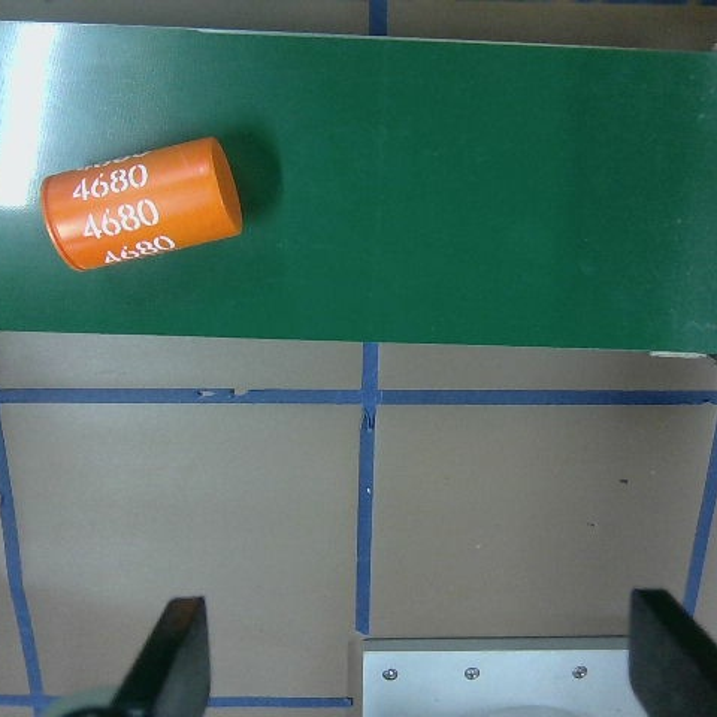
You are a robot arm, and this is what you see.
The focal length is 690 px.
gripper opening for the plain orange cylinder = 0.045 meters
